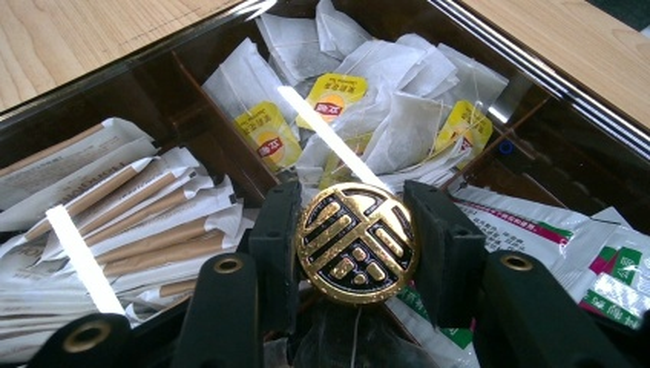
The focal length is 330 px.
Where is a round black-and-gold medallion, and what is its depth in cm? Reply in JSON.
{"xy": [357, 250], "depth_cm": 8.5}
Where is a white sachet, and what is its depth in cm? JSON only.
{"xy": [402, 140], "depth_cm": 14.7}
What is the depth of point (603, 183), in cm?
15.6
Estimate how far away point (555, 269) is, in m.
0.12
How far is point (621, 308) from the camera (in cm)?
11.9
